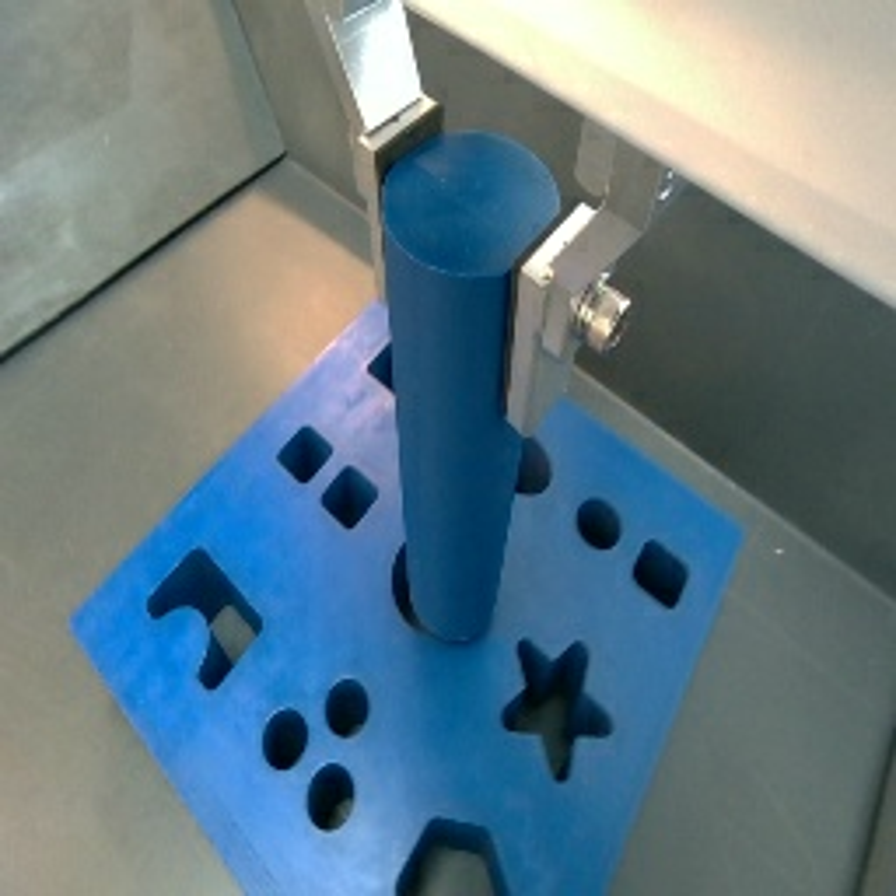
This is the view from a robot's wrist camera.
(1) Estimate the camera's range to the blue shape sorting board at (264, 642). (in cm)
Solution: Around 24.1cm.
